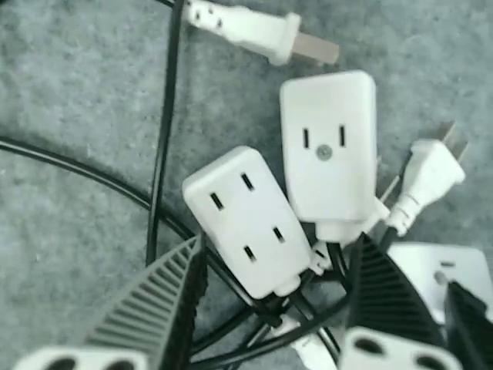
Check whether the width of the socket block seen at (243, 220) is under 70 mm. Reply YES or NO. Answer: YES
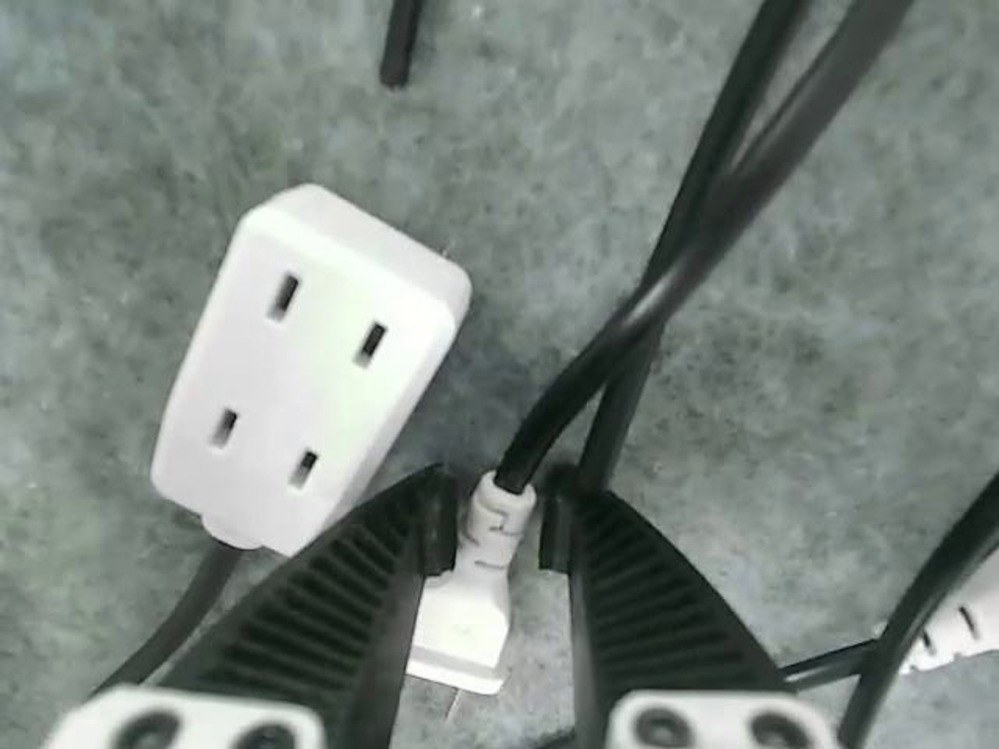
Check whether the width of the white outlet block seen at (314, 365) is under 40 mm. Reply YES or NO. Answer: YES
